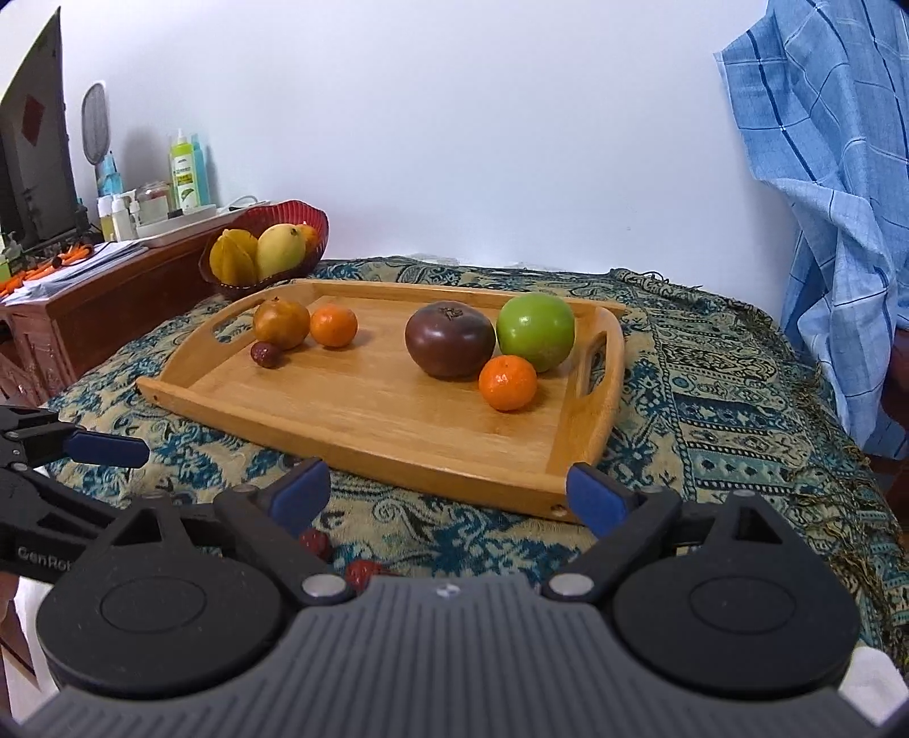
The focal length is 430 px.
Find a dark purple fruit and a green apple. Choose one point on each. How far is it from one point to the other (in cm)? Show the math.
Dark purple fruit: pixel (449, 339), depth ≈ 29.1 cm
Green apple: pixel (534, 326), depth ≈ 28.4 cm
Offset in the image plane ≈ 5.9 cm
Depth offset = 29.1 - 28.4 = 0.7 cm
Straight-line distance = sqrt(offset in the image plane^2 + depth offset^2) = sqrt(5.9^2 + 0.7^2) = 5.9 cm
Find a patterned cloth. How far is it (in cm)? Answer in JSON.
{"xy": [721, 408], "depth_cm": 27.2}
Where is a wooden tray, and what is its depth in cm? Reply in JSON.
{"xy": [361, 408], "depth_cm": 28.5}
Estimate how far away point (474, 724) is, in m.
0.032
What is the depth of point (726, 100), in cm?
45.3
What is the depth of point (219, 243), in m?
0.503
